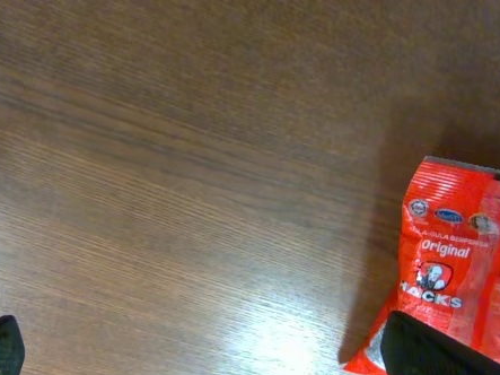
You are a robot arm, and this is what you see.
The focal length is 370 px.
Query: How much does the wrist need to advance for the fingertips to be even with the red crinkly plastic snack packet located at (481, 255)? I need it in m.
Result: 0.092
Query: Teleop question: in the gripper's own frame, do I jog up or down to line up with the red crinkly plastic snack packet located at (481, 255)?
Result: down
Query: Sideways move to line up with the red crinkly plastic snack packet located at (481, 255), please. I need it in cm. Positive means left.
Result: -14.9
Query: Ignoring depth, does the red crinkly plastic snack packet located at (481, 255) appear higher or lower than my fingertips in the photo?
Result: higher
